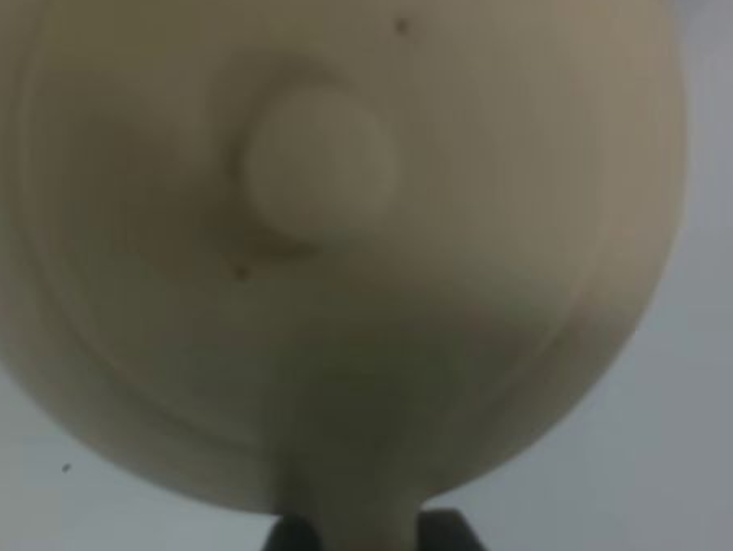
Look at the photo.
So is the spot at pixel 727,56 further from the camera than 20 cm, would you say? Return a boolean.

true

how far is the spot at pixel 150,530 from the spot at pixel 41,483 in real life
(Unit: centimeters)

8.1 cm

What is the distance between the spot at pixel 61,491 and the spot at pixel 658,528, measured point to point? (Unit: centimeters)

27.7 cm

Can you measure the spot at pixel 727,56 to the spot at pixel 668,447? (Unit: centimeters)

17.5 cm

